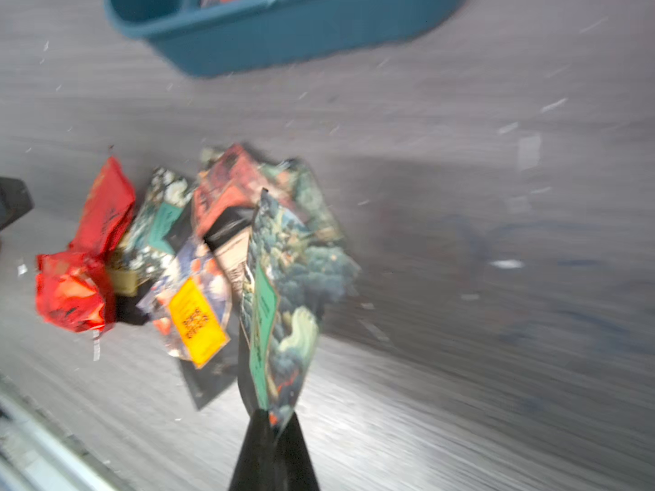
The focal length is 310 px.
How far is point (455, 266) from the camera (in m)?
0.16
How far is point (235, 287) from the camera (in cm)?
18.7
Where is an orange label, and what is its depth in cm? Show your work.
Location: (194, 319)
Edges: (177, 291), (213, 355)
Apparent span = sqrt((213 - 177)^2 + (355 - 291)^2) = 73 px
Real span ≈ 4.7 cm
Depth = focal length * real span / apparent span = 310 * 4.7 / 73 = 20.0 cm
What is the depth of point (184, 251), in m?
0.22
